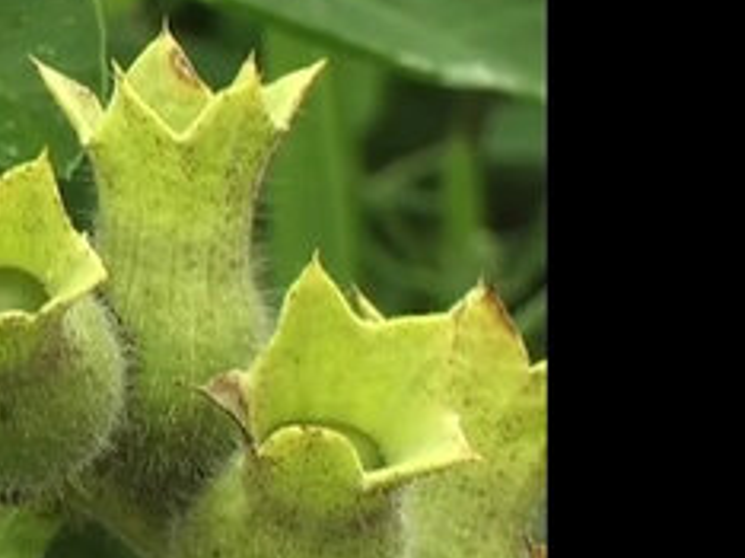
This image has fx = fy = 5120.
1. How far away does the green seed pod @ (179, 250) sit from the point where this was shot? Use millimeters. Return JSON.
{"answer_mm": 285}
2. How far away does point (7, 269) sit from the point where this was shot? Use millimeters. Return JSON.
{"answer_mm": 275}
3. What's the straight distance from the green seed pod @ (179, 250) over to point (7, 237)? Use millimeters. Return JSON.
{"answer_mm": 16}
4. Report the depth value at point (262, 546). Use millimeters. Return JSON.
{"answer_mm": 280}
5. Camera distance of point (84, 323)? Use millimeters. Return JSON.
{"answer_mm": 280}
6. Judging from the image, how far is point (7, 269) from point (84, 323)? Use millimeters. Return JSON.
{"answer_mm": 7}
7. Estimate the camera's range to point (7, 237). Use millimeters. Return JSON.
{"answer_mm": 273}
